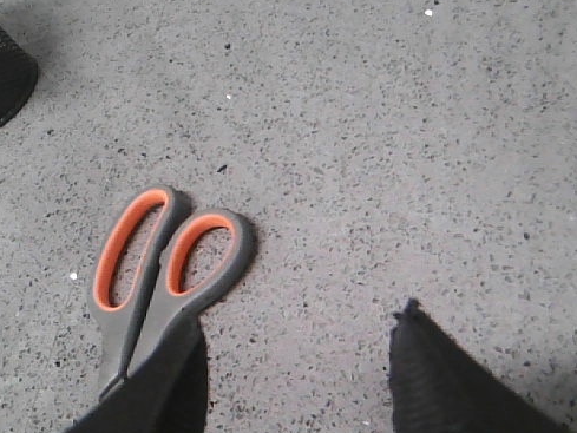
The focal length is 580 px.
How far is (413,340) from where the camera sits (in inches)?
3.87

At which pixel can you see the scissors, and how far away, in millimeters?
[162, 271], 276 millimeters

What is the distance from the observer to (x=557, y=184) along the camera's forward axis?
24.4 centimetres

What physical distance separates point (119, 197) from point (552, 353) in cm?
22.5

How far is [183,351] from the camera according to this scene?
0.097 meters

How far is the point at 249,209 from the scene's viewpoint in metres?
0.288

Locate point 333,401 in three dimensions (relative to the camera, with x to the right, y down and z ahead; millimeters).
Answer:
(18, 72, 228)

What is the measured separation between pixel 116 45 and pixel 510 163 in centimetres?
26.9

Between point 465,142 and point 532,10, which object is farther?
point 532,10

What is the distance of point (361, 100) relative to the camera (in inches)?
11.82

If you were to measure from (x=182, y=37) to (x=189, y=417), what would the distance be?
319 millimetres

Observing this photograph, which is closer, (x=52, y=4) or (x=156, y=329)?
(x=156, y=329)

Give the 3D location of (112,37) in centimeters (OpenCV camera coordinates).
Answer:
(-12.0, -12.3, 39.6)

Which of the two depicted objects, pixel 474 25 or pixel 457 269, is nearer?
pixel 457 269

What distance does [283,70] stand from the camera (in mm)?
330

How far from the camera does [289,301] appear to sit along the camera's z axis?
0.256 metres

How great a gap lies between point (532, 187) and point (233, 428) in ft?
0.526

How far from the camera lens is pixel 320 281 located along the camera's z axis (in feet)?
0.839
